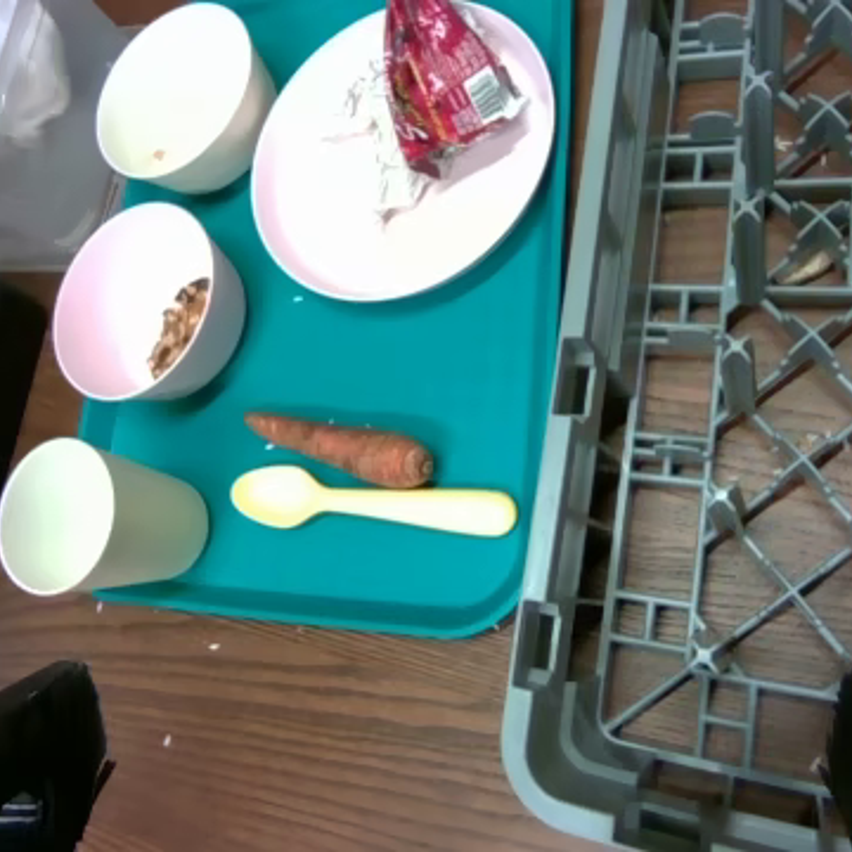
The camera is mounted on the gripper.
Prompt: If every pixel's x is replaced by the image width minus x, which side of the orange-brown stick at column 379, row 457 does the white cup at column 100, row 519 land on, right or left?
Response: Right.

Prompt: Which side of the orange-brown stick at column 379, row 457, left or right from the camera's view, can a gripper come in from sideways with no risk of bumping the white cup at column 100, row 519?
Response: Right.

